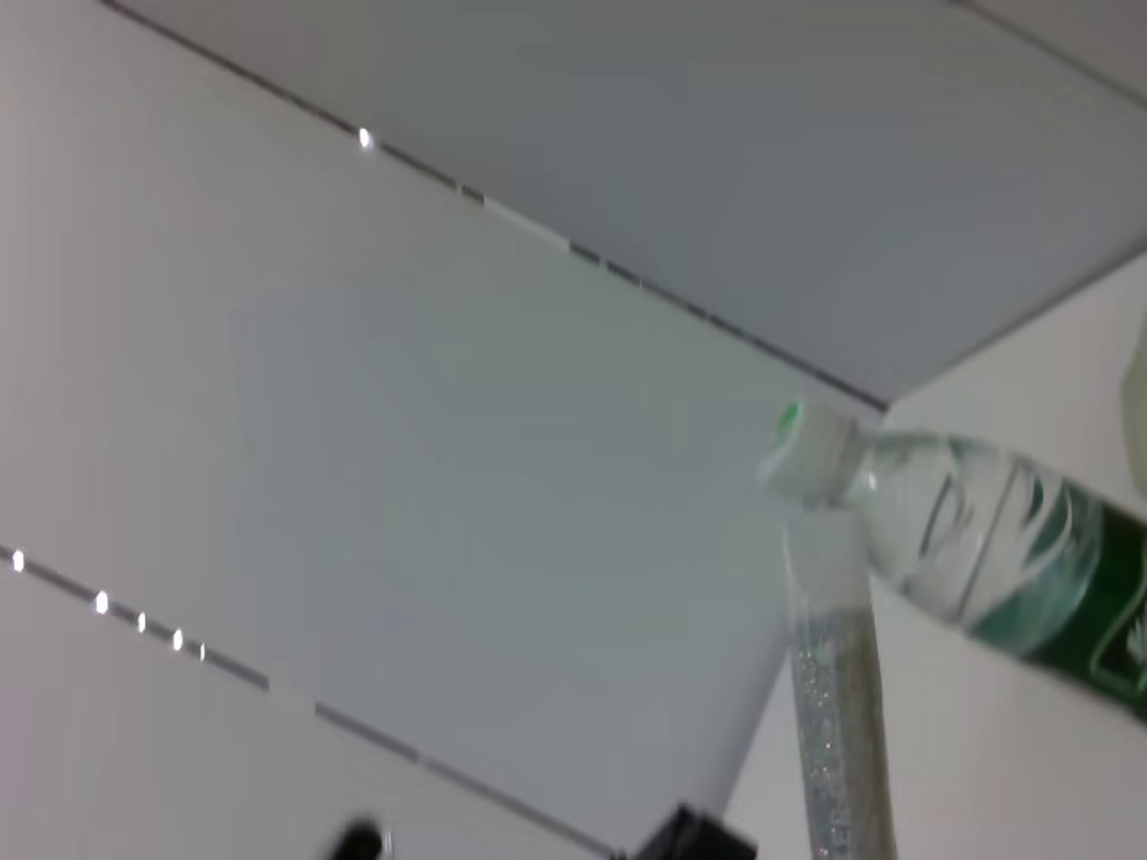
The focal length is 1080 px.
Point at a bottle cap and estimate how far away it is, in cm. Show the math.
Pixel: (818, 447)
Edges: (794, 501), (831, 409)
Size in pixels = √((831 - 794)² + (501 - 409)²) = 99 px
True size ≈ 3.1 cm
Distance = focal length · true size / size in pixels = 1080 · 3.1 / 99 = 33.8 cm
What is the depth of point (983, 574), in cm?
33.2
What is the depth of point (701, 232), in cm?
77.1
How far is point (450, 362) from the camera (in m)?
0.846
